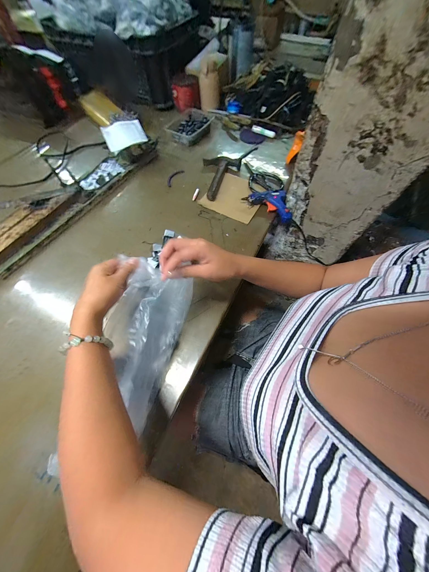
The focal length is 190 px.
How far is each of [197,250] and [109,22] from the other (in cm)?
114.9

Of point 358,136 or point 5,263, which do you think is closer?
point 358,136

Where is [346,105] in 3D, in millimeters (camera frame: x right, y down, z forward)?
(205, -276, 300)

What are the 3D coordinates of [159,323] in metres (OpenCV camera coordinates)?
(-0.097, 0.069, 0.347)

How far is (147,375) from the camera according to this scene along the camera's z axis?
330 mm

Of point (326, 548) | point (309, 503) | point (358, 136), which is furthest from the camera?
point (358, 136)

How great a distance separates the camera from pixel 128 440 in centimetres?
20.1

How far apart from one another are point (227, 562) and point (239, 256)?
1.009 ft

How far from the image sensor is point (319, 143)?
359 millimetres

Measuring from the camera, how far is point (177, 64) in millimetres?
789

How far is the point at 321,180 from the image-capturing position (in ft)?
1.31

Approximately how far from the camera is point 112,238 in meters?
0.50

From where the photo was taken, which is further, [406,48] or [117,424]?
[406,48]

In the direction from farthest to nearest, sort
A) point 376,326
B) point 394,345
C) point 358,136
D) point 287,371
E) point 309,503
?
point 358,136 → point 287,371 → point 376,326 → point 394,345 → point 309,503

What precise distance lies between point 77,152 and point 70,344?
2.498ft

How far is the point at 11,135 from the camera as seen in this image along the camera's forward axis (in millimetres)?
873

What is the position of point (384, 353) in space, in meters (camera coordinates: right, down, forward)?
(0.139, 0.055, 0.151)

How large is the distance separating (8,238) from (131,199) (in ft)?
0.97

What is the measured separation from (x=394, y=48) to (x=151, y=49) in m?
0.85

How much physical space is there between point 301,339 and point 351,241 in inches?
15.04

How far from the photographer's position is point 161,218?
1.791ft

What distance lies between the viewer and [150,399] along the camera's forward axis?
0.33 metres

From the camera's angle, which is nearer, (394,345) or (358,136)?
(394,345)
